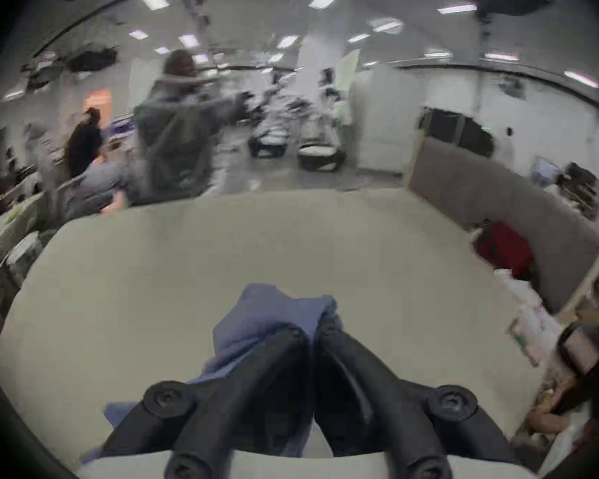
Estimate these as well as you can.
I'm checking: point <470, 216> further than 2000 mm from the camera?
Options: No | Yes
No

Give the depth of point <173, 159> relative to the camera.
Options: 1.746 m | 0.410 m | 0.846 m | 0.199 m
0.846 m

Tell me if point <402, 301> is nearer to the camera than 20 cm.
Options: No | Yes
No

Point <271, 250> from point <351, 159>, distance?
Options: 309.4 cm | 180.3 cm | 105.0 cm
309.4 cm

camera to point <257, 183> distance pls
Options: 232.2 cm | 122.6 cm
232.2 cm

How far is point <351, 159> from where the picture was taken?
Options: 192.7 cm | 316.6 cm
316.6 cm

